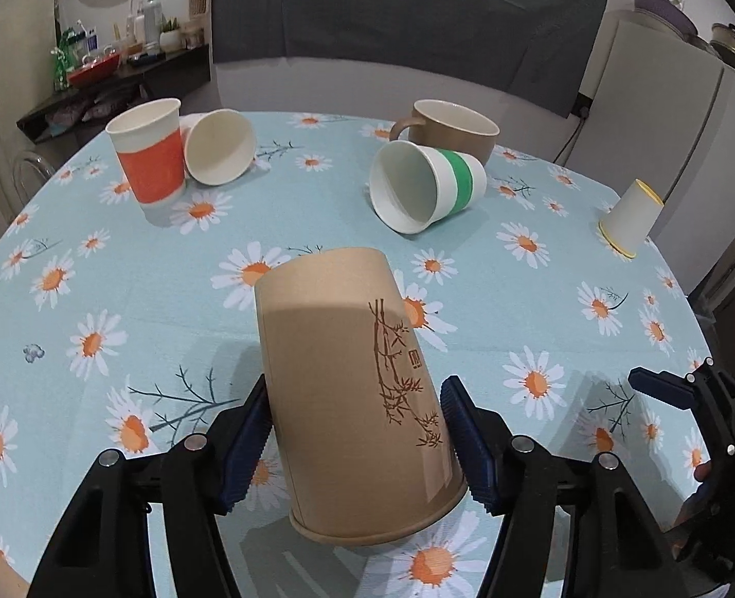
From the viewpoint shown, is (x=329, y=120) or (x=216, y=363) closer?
(x=216, y=363)

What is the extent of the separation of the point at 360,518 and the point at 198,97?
115.7cm

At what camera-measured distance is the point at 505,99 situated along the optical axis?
2.576 ft

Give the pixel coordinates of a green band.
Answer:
(459,180)

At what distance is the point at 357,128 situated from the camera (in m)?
0.39

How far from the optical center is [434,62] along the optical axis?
0.72 m

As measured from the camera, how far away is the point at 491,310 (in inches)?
8.74

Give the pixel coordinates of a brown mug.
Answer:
(456, 125)

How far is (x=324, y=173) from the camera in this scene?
300 millimetres

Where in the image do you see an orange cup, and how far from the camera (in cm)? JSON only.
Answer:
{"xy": [150, 156], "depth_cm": 19.7}

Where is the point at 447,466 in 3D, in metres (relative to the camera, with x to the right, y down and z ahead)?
(0.025, 0.051, 0.085)

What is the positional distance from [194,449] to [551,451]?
0.640 ft

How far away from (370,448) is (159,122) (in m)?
0.26

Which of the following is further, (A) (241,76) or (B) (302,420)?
(A) (241,76)

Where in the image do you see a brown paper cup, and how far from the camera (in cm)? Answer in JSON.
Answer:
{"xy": [354, 393], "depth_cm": 8.2}

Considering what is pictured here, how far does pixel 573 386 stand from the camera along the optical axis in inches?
7.50

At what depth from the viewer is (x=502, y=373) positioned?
19.1 centimetres

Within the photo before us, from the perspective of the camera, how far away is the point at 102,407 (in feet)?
0.43

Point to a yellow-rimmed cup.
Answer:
(629, 218)

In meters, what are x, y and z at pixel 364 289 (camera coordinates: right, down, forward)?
(-0.001, -0.003, 0.093)

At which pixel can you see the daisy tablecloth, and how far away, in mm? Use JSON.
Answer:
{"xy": [513, 295], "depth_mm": 235}

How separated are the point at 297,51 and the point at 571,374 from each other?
98.3 centimetres

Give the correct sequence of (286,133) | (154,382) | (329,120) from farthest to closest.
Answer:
(329,120) → (286,133) → (154,382)
